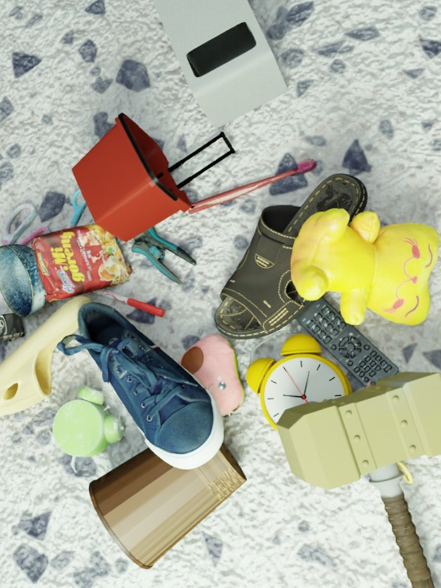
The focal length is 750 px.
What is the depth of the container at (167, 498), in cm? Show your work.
Edges: (108, 533), (231, 452)
Real size across the line of sight ≈ 18.9 cm
Size in pixels = √((231 − 108)² + (533 − 452)²) = 147 px
Depth = focal length × real size / size in pixels = 750 × 18.9 / 147 = 96.4 cm
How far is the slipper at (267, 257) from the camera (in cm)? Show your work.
Edges: (340, 173), (236, 339)
Real size across the line of sight ≈ 25.6 cm
Size in pixels = √((340 − 236)² + (339 − 173)²) = 196 px
Depth = focal length × real size / size in pixels = 750 × 25.6 / 196 = 98.0 cm
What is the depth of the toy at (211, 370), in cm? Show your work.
Edges: (194, 344), (243, 402)
Real size across the line of sight ≈ 10.2 cm
Size in pixels = √((243 − 194)² + (402 − 344)²) = 76 px
Depth = focal length × real size / size in pixels = 750 × 10.2 / 76 = 100.7 cm
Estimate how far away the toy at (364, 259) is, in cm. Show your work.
Edges: (289, 264), (435, 264)
Real size across the line of sight ≈ 17.7 cm
Size in pixels = 435 − 289 = 146 px
Depth = focal length × real size / size in pixels = 750 × 17.7 / 146 = 90.9 cm
